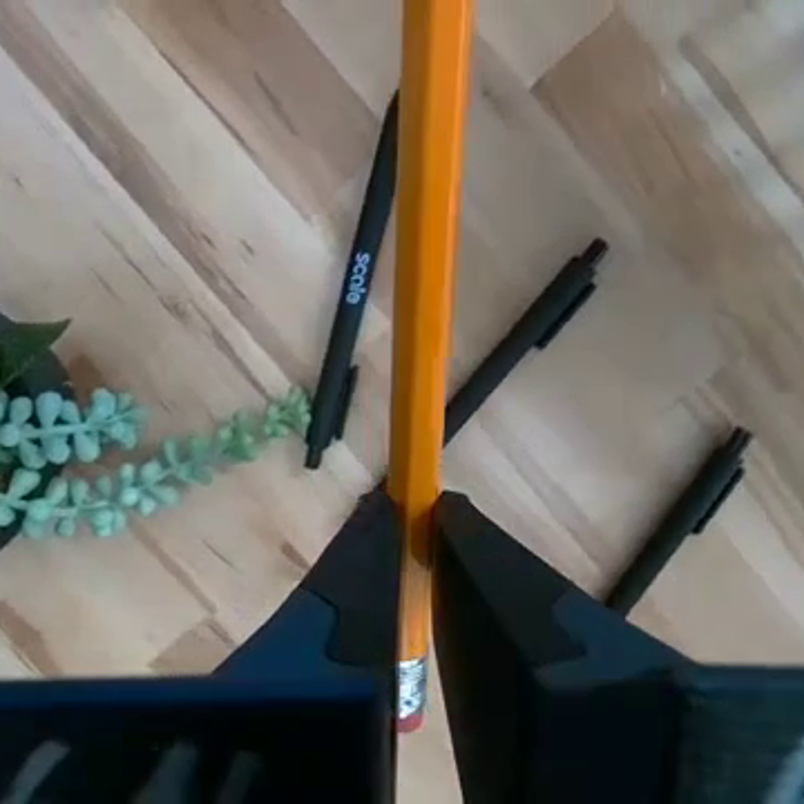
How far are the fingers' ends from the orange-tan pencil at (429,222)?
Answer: 45 millimetres.
